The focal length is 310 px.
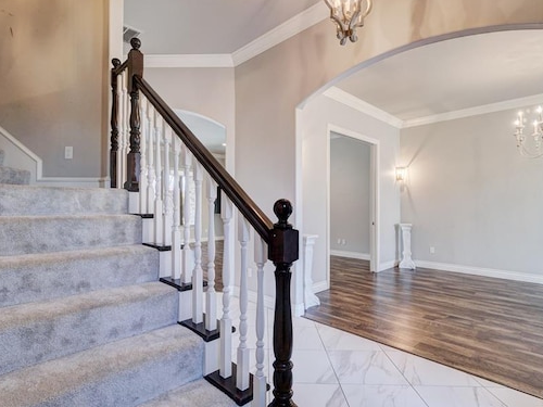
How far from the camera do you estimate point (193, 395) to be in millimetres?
1266

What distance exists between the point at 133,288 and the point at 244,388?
0.74 metres

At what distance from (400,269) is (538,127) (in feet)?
9.62

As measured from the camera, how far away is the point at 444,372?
224cm

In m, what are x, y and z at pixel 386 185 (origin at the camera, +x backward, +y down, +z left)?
(-5.84, -0.34, -2.11)

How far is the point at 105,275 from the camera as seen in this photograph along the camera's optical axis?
1527mm

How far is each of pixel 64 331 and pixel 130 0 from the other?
3.09 metres

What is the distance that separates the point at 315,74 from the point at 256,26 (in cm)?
93

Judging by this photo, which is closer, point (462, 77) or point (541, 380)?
point (541, 380)

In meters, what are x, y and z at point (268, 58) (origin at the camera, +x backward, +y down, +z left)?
(-3.63, -1.72, 0.04)

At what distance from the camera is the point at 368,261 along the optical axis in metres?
6.54

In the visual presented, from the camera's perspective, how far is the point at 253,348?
8.16ft

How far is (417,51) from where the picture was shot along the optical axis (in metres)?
3.42

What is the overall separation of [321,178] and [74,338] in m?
3.69

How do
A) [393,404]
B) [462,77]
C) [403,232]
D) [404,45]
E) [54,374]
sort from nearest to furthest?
1. [54,374]
2. [393,404]
3. [404,45]
4. [462,77]
5. [403,232]

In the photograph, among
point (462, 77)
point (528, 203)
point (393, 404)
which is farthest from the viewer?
point (528, 203)

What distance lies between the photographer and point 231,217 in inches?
54.6

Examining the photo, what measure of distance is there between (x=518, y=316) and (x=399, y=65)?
10.1ft

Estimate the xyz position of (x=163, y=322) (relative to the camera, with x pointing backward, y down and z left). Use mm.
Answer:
(-1514, 600, 546)

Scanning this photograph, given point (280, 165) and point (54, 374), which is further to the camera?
point (280, 165)

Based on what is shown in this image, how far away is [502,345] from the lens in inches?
107

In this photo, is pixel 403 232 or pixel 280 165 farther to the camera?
pixel 403 232

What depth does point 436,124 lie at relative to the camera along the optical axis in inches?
231
